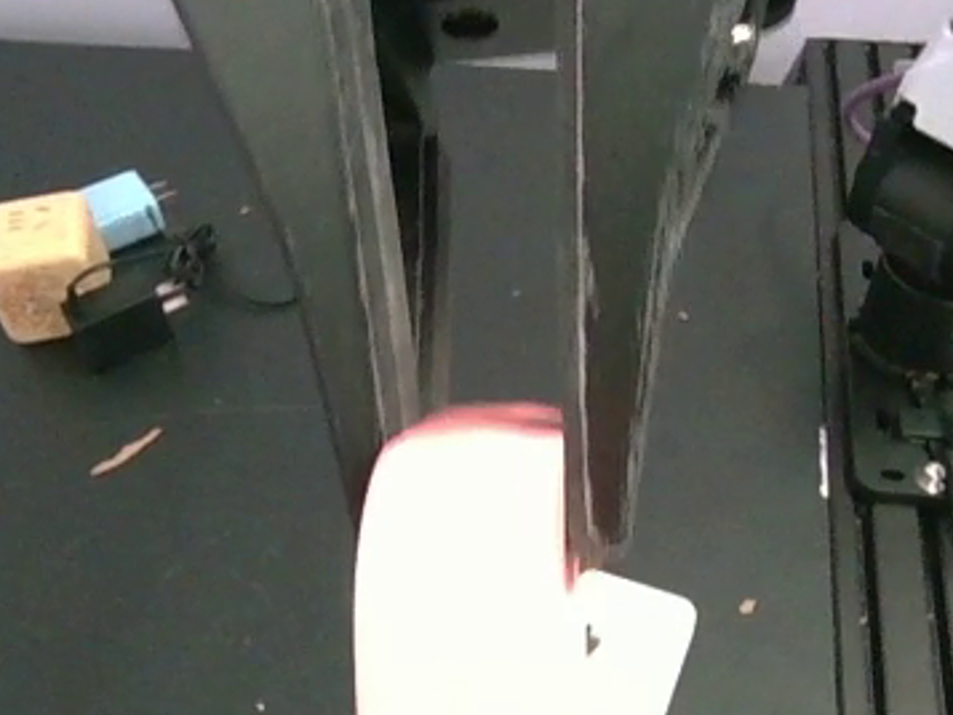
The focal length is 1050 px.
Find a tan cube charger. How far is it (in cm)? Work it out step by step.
Pixel: (36, 238)
Endpoints: (30, 197), (53, 336)
Size in pixels = √((53 - 30)² + (336 - 197)²) = 141 px
True size ≈ 7.7 cm
Distance from the camera = focal length × true size / size in pixels = 1050 × 7.7 / 141 = 57.3 cm
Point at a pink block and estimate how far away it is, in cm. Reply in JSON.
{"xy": [468, 630], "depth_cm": 9.0}
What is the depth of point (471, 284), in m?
0.602
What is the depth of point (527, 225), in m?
0.633
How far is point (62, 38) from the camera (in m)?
0.831
